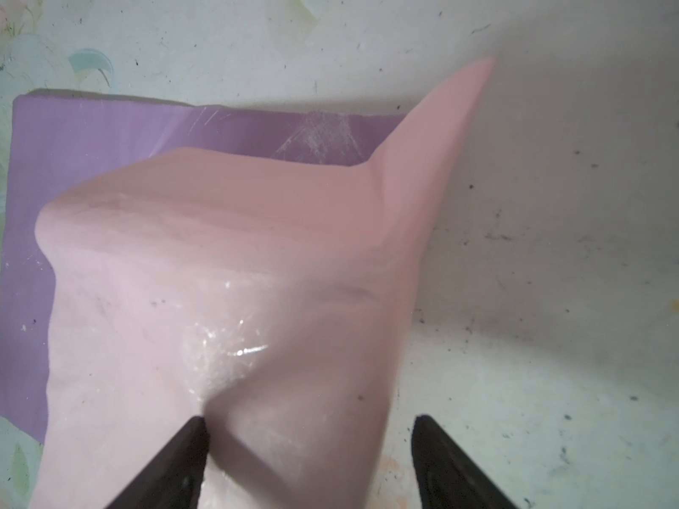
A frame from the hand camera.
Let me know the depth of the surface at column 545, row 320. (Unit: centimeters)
12.9 centimeters
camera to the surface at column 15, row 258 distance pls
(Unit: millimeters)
236 millimeters
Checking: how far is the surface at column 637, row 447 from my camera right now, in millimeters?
121 millimeters
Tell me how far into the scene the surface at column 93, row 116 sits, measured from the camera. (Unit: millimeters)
206 millimeters
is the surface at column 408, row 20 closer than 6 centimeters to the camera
no
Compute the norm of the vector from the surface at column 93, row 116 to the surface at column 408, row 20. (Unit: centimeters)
22.9 centimeters
